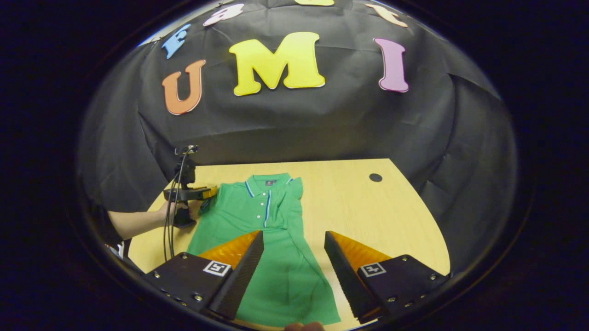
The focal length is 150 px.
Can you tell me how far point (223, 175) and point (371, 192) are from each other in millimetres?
596

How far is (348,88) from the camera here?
1.439 ft

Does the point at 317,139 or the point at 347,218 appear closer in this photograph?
the point at 347,218

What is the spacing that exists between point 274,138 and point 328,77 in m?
0.351

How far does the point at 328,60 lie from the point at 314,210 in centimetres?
58.5

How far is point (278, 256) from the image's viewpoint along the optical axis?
285mm

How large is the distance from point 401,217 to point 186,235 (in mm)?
652

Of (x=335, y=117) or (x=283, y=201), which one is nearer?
(x=283, y=201)

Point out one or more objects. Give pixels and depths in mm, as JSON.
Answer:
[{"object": "wooden table", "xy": [359, 207], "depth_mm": 399}, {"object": "green polo shirt", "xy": [285, 276], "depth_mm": 237}]

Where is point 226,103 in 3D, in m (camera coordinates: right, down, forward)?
(-0.281, -0.309, 0.500)

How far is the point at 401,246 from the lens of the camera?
9.97 inches

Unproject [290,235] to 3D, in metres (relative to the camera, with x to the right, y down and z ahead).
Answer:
(-0.012, 0.186, 0.334)

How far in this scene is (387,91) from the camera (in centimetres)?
41.2

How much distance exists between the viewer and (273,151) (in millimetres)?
633

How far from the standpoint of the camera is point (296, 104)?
19.65 inches

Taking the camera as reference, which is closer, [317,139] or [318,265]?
[318,265]

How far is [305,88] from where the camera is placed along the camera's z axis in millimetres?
459

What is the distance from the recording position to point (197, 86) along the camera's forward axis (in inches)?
17.34
